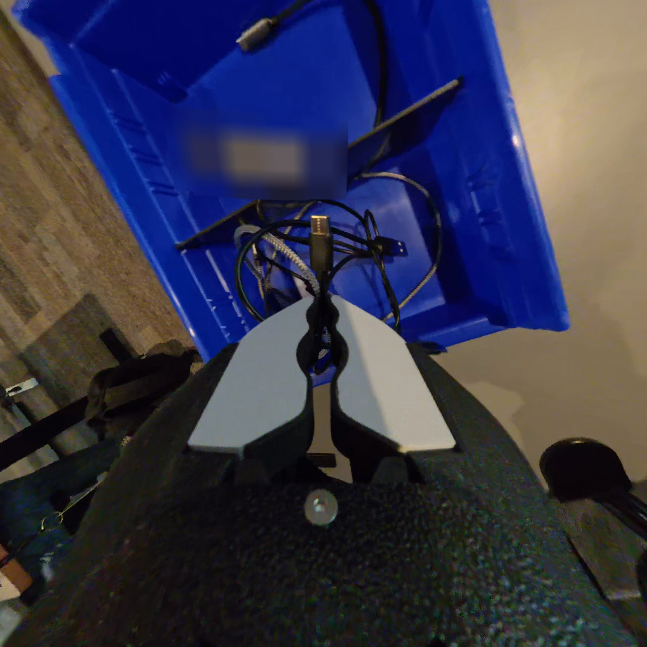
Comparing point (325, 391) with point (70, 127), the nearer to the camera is point (325, 391).
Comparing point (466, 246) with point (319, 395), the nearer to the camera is point (466, 246).
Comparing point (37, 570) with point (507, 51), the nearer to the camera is point (507, 51).
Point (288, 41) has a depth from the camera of 21 centimeters.
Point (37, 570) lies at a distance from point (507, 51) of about 183 centimeters.
